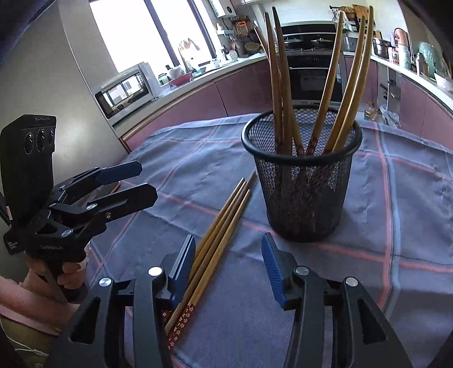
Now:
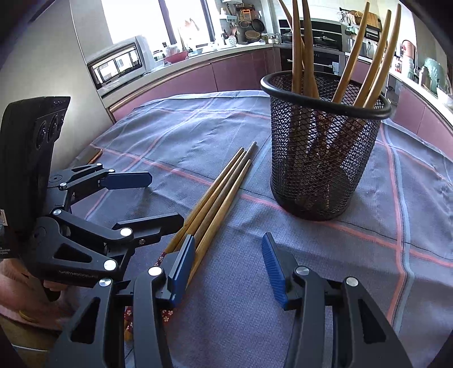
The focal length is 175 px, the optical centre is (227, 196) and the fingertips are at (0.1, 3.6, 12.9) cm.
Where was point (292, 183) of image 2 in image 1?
[279, 214]
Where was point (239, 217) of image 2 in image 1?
[240, 242]
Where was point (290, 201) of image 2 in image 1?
[282, 226]
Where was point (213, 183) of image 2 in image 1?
[218, 213]
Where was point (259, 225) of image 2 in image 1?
[256, 249]
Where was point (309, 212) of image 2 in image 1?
[299, 235]
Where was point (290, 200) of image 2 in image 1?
[282, 226]
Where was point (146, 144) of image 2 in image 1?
[160, 177]
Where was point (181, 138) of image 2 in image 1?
[191, 170]
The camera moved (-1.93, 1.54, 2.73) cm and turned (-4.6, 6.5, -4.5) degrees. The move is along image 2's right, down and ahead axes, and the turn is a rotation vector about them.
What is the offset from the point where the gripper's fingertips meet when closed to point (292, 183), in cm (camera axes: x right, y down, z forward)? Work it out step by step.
Same point in image 1: (279, 214)
Lens distortion: small
Corrected for the turn = (279, 214) rotated by (4.6, -6.5, 4.5) degrees = (257, 203)
Parallax in x = 257 - 292 = -35 px
Pixels from centre = 257 - 227 = 30 px
Depth = (focal length × move right - pixels from centre × move ahead) / parallax = (175 × (-1.93) - 30 × 2.73) / (-35) = (-337.75 - 81.9) / (-35) = -419.65 / (-35) = 12.0 cm
Right of the camera ≈ 4.7 cm
Down from the camera ≈ -0.9 cm
Offset = (right, down, depth) - fingertips = (4.7, -0.9, 12.0) - (0.1, 3.6, 12.9) = (4.6, -4.5, -0.9) cm
Would closing now pinch that exact spot? no
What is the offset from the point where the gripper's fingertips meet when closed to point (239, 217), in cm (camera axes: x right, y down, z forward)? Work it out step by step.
Same point in image 1: (240, 242)
Lens distortion: small
Corrected for the turn = (240, 242) rotated by (4.6, -6.5, 4.5) degrees = (217, 227)
Parallax in x = 217 - 239 = -22 px
Pixels from centre = 217 - 227 = -10 px
Depth = (focal length × move right - pixels from centre × move ahead) / parallax = (175 × (-1.93) - (-10) × 2.73) / (-22) = (-337.75 - (-27.3)) / (-22) = -310.45 / (-22) = 14.1 cm
Right of the camera = (x - centre x) × depth / focal length = (239 - 227) × 14.1 / 175 = 1.0 cm
Down from the camera = (y - centre y) × depth / focal length = (217 - 196) × 14.1 / 175 = 1.7 cm
Offset = (right, down, depth) - fingertips = (1.0, 1.7, 14.1) - (0.1, 3.6, 12.9) = (0.9, -1.9, 1.2) cm
Would closing now pinch that exact spot? no
